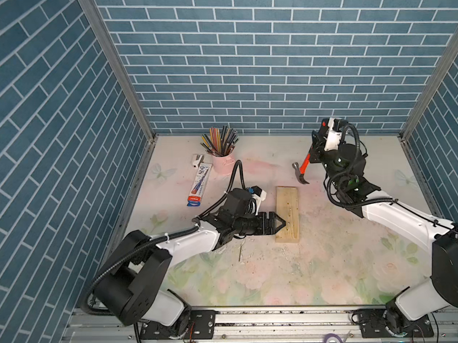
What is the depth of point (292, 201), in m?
0.970
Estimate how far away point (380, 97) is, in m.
1.116
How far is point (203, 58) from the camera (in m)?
0.978
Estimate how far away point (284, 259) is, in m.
0.878
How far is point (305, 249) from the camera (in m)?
0.896
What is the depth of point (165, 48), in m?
0.948
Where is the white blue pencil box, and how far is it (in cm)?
(195, 195), 101.2 cm
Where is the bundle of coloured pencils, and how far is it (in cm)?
(217, 142), 104.4 cm
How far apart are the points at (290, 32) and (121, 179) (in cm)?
82.9
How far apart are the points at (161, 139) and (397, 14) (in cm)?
105.0
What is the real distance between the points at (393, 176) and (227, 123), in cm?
75.2
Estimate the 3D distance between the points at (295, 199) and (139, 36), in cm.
78.5
